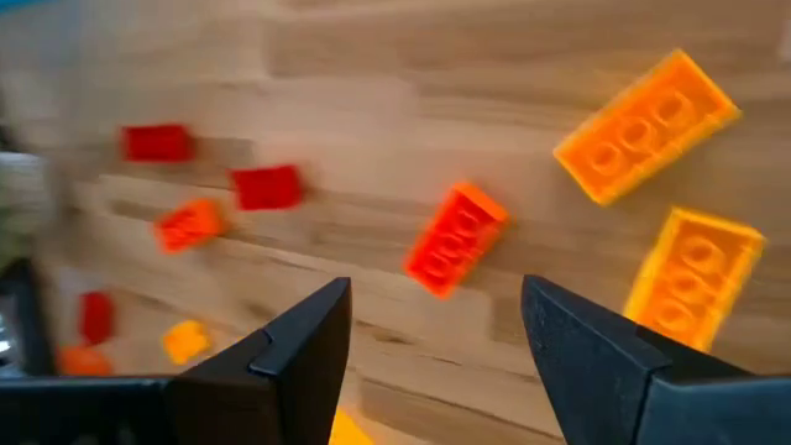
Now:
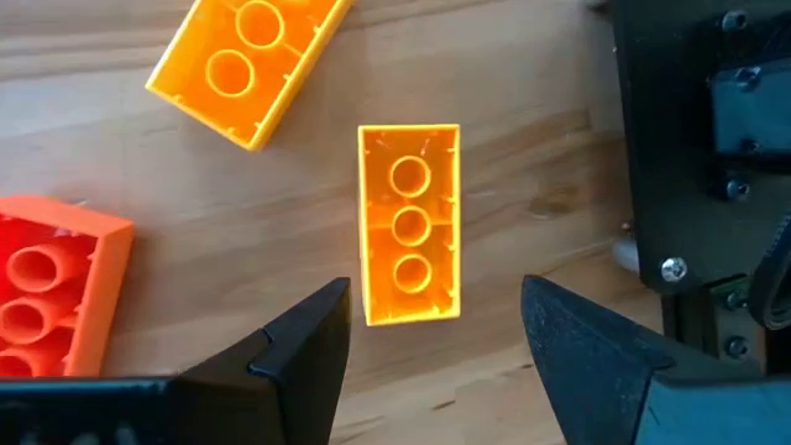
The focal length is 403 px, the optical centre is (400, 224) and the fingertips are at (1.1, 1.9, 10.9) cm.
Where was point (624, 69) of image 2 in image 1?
out of view
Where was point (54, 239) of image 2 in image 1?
[477, 212]
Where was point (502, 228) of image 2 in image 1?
[770, 315]
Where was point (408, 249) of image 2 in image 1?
[677, 300]
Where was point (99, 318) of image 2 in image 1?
[478, 255]
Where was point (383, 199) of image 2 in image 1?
[673, 261]
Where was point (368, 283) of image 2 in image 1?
[638, 311]
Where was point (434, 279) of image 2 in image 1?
[690, 328]
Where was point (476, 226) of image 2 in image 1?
[748, 305]
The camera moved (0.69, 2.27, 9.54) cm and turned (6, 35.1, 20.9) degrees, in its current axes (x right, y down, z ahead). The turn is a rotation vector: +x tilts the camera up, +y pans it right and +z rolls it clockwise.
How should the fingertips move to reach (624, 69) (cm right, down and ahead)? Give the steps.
Match in image 1: out of view, so can't triangulate
Depth by eye ≈ 13.7 cm
Right of the camera = (x − centre x) × depth ÷ focal length = (624 − 400) × 13.7 ÷ 403 = 7.6 cm
Down from the camera = (y − centre y) × depth ÷ focal length = (69 − 224) × 13.7 ÷ 403 = -5.3 cm
Offset = (right, down, depth) − fingertips = (7.6, -5.3, 13.7) − (1.1, 1.9, 10.9) = (6.5, -7.2, 2.8) cm
Is that point where the fingertips would close? no
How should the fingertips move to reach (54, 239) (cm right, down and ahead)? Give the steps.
Match in image 1: (477, 212)
Lens distortion: small
Corrected for the turn = (477, 212) rotated by (-6, -35.1, -20.9) degrees = (222, 275)
Disparity in x = 222 − 54 = 168 px
Pixels from centre = 222 − 400 = -178 px
Depth = (focal length × move right − pixels from centre × move ahead) ÷ disparity = (403 × 0.69 − (-178) × 9.54) ÷ 168 = (278.07 − (-1698.12)) ÷ 168 = 1976.19 ÷ 168 = 11.8 cm
Right of the camera ≈ -10.3 cm
Down from the camera ≈ 0.4 cm
Offset = (right, down, depth) − fingertips = (-10.3, 0.4, 11.8) − (1.1, 1.9, 10.9) = (-11.4, -1.5, 0.9) cm
Is that point where the fingertips would close? no
